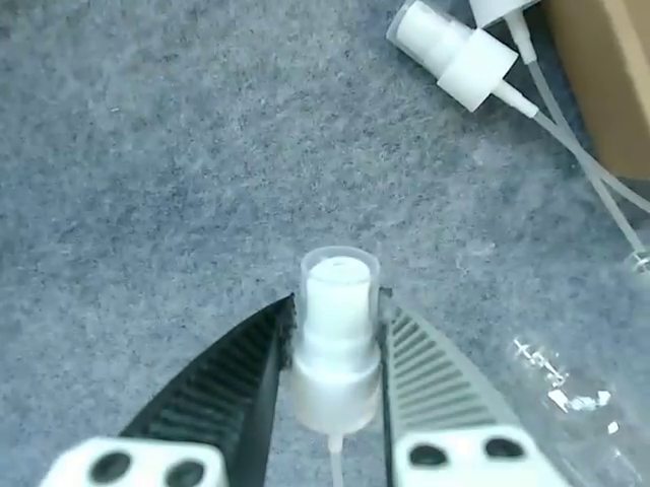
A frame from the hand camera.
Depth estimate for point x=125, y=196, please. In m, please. I'd estimate 0.193 m.
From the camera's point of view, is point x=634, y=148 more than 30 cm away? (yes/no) no
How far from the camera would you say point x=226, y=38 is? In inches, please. 6.9 in from the camera.
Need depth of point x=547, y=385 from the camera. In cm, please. Maybe 19.1 cm.
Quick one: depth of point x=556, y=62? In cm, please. Looks like 16.4 cm.
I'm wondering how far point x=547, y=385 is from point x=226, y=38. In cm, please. 18.9 cm or so.
